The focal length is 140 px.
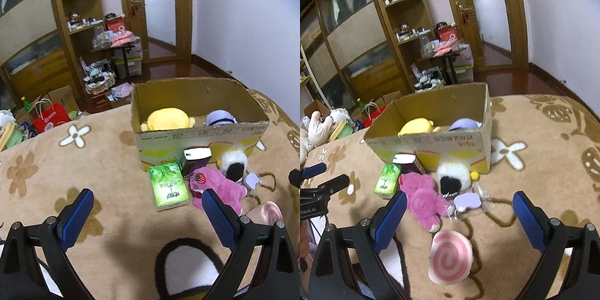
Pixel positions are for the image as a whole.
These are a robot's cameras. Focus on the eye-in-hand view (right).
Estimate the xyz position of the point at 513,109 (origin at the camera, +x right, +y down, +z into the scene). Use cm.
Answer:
(17.0, -11.3, 34.9)

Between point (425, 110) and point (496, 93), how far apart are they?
3.840 ft

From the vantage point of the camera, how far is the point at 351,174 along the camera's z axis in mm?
368

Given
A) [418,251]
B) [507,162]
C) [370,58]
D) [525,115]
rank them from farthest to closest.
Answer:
[370,58]
[525,115]
[507,162]
[418,251]

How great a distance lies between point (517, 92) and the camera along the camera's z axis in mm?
1239

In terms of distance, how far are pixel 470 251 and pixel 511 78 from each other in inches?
70.39

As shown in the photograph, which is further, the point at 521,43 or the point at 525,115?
the point at 521,43

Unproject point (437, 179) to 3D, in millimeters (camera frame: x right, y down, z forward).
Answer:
(-23, 54, 255)

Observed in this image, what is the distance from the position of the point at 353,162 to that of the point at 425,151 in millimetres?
333

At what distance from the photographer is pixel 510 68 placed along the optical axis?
165.0 cm

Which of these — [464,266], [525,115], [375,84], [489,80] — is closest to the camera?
[464,266]

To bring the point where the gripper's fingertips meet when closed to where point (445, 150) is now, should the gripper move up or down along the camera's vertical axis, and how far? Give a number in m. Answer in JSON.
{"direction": "up", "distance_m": 0.039}

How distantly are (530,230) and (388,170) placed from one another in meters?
0.284

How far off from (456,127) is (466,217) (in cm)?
16.8

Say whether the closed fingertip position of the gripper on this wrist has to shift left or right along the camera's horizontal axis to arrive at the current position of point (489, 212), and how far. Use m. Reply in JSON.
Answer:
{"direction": "right", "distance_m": 0.052}

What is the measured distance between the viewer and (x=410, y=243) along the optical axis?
20.5cm

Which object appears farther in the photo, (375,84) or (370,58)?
(375,84)

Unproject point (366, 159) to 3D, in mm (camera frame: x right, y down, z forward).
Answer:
(-259, 29, 387)

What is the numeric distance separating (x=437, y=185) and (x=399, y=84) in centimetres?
135.3

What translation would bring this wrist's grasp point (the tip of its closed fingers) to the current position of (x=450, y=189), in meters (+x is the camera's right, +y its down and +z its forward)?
(-0.010, 0.026, 0.102)

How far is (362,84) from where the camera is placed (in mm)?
1251

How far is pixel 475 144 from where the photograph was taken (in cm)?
19.7

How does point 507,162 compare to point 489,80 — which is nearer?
point 507,162

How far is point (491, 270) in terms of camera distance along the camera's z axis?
0.480 ft

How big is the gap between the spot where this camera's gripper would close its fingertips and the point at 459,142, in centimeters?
8.7

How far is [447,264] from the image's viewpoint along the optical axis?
0.134 meters

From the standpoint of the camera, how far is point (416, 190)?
230mm
